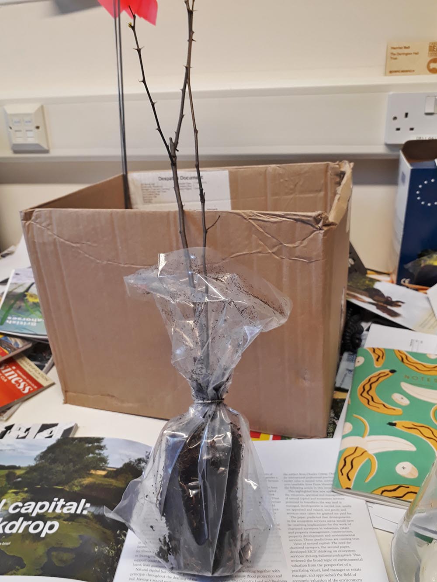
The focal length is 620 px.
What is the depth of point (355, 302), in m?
0.871
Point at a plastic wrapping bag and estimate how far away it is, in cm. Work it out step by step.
Pixel: (211, 436)
Edges: (200, 574), (209, 250)
Size in the image = sqrt((209 - 200)**2 + (574 - 250)**2) = 324 px
Real size ~ 28.2 cm
Distance = focal length * real size / size in the image = 620 * 28.2 / 324 = 54.0 cm
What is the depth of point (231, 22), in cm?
92.5
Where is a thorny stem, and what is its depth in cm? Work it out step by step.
Pixel: (168, 146)
Edges: (131, 8), (192, 286)
Size in the image = sqrt((192 - 131)**2 + (286 - 8)**2) = 285 px
Real size ~ 25.2 cm
Distance = focal length * real size / size in the image = 620 * 25.2 / 285 = 54.8 cm
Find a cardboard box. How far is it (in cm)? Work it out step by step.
Pixel: (136, 332)
Edges: (40, 299), (345, 285)
Size in the image = sqrt((345 - 40)**2 + (299 - 285)**2) = 305 px
Real size ~ 33.2 cm
Distance = focal length * real size / size in the image = 620 * 33.2 / 305 = 67.5 cm
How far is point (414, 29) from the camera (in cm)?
88.0
